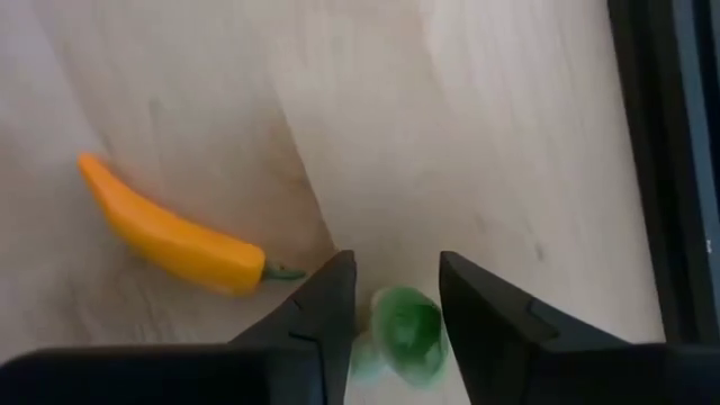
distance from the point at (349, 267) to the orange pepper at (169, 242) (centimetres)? about 4.4 centimetres
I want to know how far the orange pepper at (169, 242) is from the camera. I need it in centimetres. about 8.7 centimetres
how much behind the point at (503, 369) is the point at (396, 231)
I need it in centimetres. about 4.7 centimetres
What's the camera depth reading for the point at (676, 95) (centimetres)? about 11.4 centimetres
